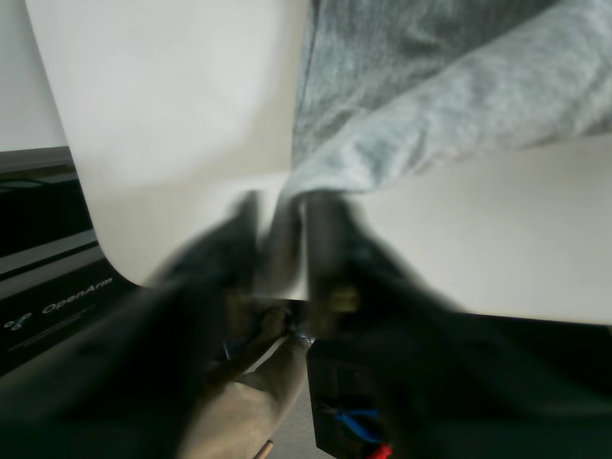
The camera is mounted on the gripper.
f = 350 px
The camera's distance to the spot at pixel 551,265 comes out to 17.0 centimetres.
The camera's distance to the spot at pixel 174,139 comes out to 23.7 centimetres.
The camera's distance to the spot at pixel 71,75 comes out to 25.5 centimetres.
The camera's distance to the spot at pixel 533,183 comes out to 16.3 centimetres.
